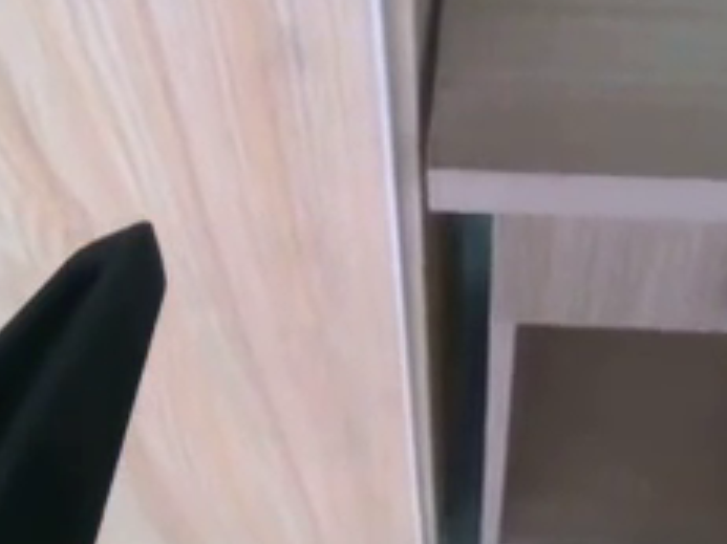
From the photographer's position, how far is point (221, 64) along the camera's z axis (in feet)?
1.374

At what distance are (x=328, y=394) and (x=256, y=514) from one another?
0.737ft

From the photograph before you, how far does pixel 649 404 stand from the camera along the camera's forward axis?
40.58 inches

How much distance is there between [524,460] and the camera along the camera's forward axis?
1001 mm

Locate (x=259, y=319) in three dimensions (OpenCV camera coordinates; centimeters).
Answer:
(-5.6, 2.7, 57.8)

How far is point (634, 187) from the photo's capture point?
434 millimetres

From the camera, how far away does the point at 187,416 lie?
2.278ft

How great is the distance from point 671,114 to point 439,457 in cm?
38.1

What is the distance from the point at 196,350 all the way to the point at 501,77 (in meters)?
0.255

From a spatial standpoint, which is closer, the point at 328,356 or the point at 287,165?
the point at 287,165

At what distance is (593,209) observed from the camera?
17.58 inches

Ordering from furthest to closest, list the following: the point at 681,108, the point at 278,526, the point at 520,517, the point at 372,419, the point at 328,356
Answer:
the point at 520,517
the point at 278,526
the point at 372,419
the point at 328,356
the point at 681,108

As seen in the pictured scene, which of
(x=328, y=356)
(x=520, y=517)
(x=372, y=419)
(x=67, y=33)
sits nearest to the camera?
(x=67, y=33)

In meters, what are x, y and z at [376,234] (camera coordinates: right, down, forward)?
(0.007, -0.017, 0.500)

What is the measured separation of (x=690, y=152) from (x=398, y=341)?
0.209 metres

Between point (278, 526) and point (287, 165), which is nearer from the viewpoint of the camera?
point (287, 165)

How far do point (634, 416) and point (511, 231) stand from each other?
588mm

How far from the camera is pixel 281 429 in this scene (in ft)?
2.278

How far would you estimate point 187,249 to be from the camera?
20.76 inches

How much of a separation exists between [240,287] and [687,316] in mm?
234

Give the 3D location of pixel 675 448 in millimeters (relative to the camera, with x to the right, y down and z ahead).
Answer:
(307, 175, 1002)

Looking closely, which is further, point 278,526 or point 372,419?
point 278,526

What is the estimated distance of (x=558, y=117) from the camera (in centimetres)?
45.3
